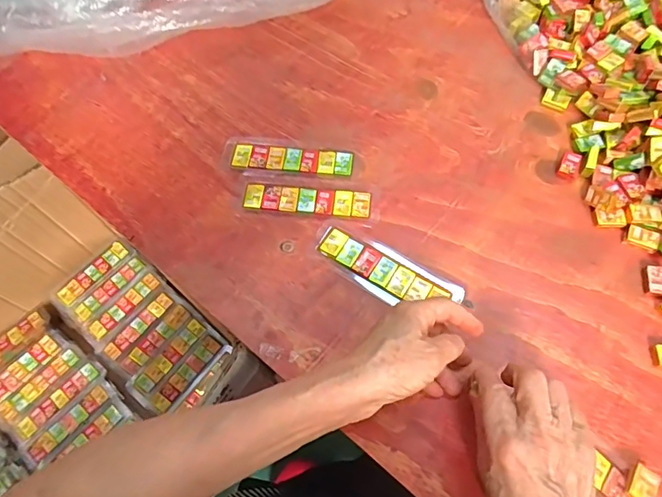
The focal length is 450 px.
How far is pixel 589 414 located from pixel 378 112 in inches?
13.40

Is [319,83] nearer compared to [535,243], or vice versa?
[535,243]

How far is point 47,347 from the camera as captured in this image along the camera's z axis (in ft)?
2.23

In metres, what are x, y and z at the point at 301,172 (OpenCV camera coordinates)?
(-0.029, -0.075, 0.447)

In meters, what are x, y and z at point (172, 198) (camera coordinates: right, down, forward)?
(-0.156, -0.049, 0.447)

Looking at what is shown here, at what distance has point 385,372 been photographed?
28.3cm

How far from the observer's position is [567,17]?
1.628 feet

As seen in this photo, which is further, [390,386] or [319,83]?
[319,83]

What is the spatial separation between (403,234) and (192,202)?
205 mm

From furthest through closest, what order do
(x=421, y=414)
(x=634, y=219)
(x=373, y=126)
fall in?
1. (x=373, y=126)
2. (x=634, y=219)
3. (x=421, y=414)

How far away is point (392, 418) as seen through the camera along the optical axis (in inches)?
14.00

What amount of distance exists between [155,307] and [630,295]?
62.0 centimetres

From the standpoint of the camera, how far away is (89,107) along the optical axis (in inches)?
19.58

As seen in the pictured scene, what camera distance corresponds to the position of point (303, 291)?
1.326 ft

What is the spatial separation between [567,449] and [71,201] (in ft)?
2.15

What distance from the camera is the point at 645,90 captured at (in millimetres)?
448

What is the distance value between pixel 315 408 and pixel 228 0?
1.381 ft

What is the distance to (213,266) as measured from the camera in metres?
0.42

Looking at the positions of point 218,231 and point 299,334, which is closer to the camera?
point 299,334

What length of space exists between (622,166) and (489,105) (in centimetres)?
14.1

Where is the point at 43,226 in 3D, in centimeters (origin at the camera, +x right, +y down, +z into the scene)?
(-40.1, -3.1, 63.6)

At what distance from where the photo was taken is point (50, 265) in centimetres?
68.1

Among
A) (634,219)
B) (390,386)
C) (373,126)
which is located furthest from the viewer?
(373,126)
